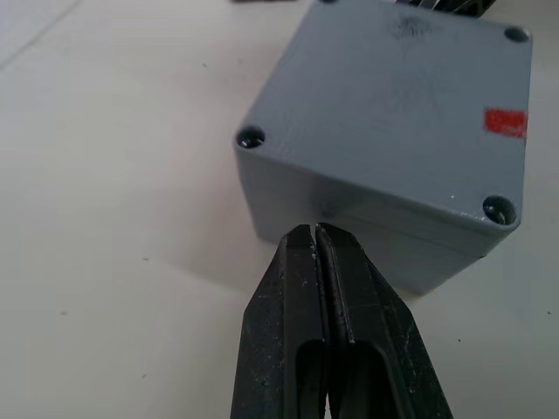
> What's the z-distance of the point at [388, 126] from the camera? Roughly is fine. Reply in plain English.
Looking through the camera, the point at [388, 126] is about 9 centimeters away.
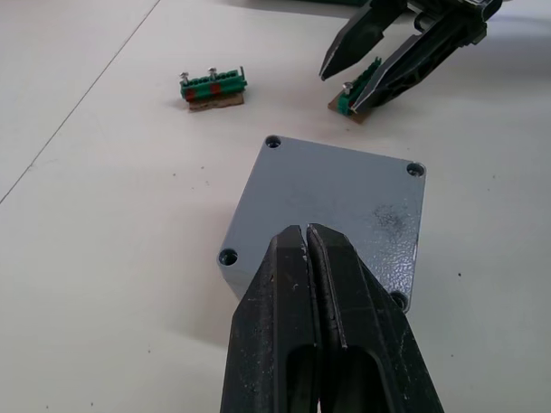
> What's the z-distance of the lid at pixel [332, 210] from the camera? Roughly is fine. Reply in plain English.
Looking through the camera, the lid at pixel [332, 210] is about 15 centimeters away.
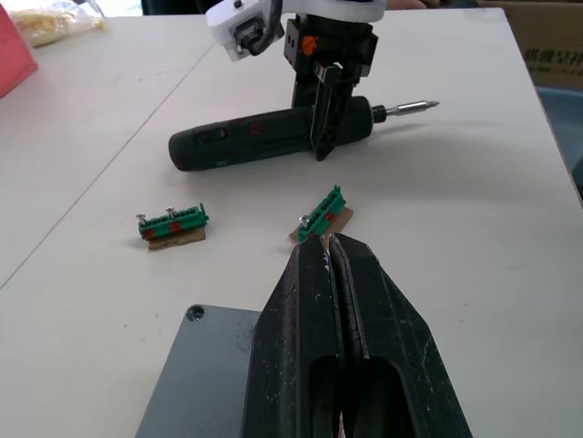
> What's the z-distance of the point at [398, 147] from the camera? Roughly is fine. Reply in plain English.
Looking through the camera, the point at [398, 147] is about 31 centimeters away.
